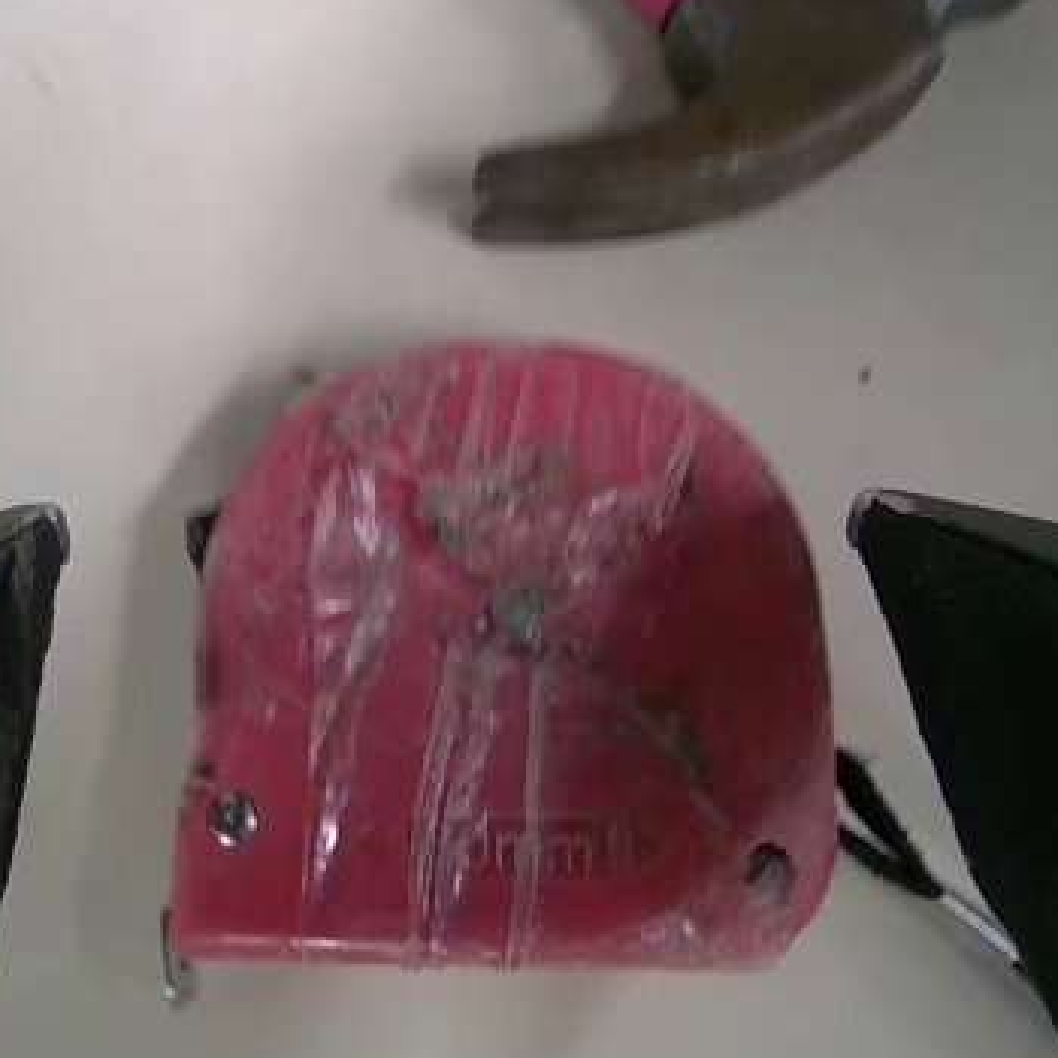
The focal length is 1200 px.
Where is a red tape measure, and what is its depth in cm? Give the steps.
Position in the image: (506, 660)
Endpoints: (198, 649), (826, 657)
Size in the image = √((826 − 198)² + (657 − 649)²) = 628 px
Real size ≈ 5.1 cm
Distance from the camera = focal length × real size ÷ size in the image = 1200 × 5.1 ÷ 628 = 9.7 cm
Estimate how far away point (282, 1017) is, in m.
0.105
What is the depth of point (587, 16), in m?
0.141
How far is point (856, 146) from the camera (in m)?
0.126
